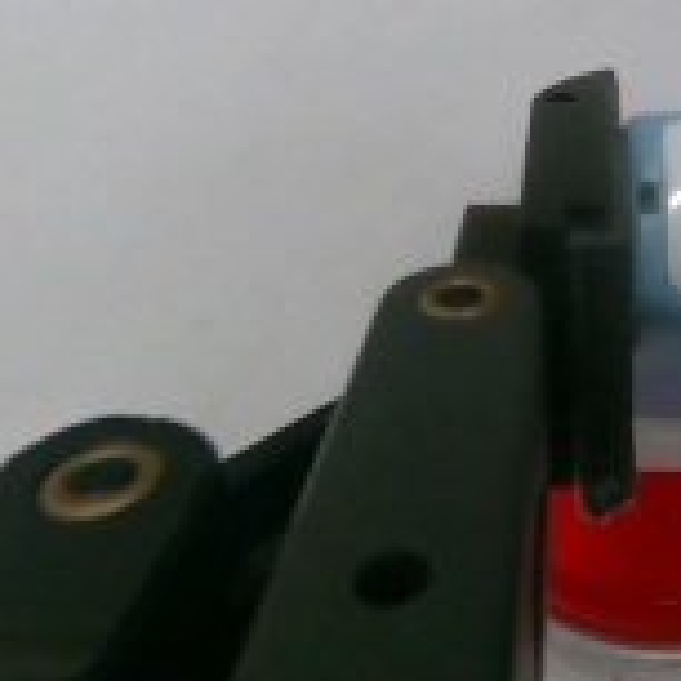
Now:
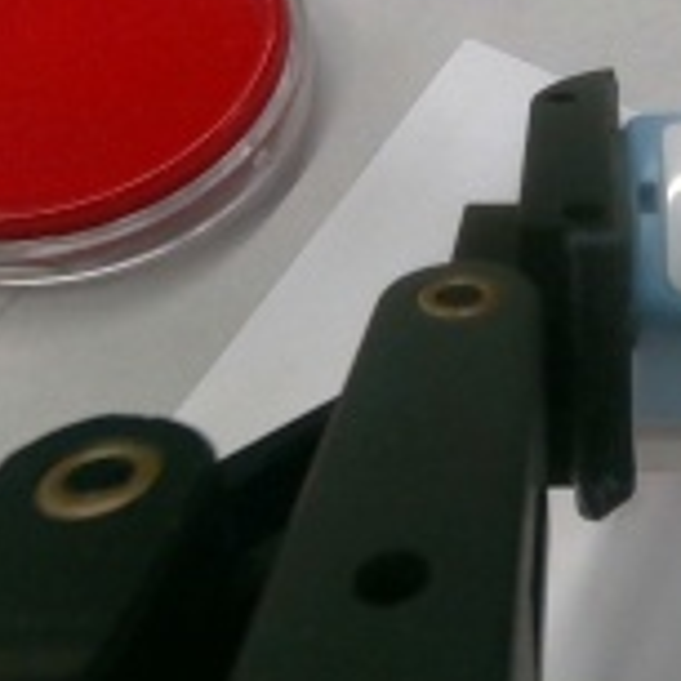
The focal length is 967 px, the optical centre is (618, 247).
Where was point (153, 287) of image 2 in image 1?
out of view
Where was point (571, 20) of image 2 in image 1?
out of view
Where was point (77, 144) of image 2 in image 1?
out of view
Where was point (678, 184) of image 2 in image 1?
moved
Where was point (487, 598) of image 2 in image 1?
on the gripper
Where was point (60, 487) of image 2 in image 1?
on the gripper
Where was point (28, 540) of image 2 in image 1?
on the gripper
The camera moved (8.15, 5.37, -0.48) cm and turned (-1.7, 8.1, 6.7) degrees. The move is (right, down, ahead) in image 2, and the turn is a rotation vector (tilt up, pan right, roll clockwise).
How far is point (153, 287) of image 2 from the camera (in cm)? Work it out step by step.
Match in image 1: out of view, so can't triangulate
Depth by eye ≈ 15.2 cm
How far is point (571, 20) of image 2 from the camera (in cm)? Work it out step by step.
Match in image 1: out of view, so can't triangulate
Depth by eye ≈ 18.7 cm
